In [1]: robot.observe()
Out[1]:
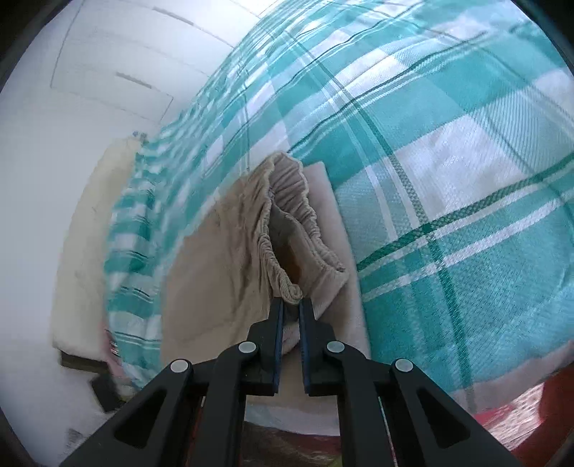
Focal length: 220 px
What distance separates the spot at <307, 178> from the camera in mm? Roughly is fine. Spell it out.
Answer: two hundred four millimetres
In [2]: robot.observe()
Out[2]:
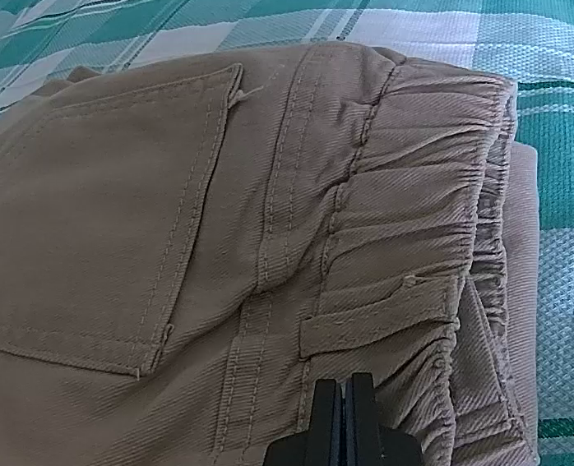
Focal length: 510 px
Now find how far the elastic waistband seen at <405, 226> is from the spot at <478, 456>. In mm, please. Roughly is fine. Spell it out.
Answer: sixty-six millimetres
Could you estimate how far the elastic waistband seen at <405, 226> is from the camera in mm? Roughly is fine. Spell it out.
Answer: one hundred forty millimetres
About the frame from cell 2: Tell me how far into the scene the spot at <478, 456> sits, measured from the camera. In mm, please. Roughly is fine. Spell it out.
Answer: one hundred nine millimetres
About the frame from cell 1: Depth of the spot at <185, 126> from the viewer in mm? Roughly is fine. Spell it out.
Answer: one thousand sixteen millimetres
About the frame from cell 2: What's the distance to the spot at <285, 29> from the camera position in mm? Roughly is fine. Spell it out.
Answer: three hundred twenty-two millimetres
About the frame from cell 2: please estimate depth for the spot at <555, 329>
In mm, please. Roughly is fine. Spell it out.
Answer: one hundred thirty-nine millimetres
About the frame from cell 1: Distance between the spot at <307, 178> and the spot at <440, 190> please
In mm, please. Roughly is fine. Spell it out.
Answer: one hundred twenty-three millimetres
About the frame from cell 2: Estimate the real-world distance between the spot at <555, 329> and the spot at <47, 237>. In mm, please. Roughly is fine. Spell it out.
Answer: one hundred eighty millimetres
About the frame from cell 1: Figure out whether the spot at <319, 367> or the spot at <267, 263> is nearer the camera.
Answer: the spot at <319, 367>
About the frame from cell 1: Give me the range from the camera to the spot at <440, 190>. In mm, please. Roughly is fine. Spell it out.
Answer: one hundred fourteen millimetres
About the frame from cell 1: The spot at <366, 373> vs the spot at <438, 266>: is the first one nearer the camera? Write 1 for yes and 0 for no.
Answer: 1
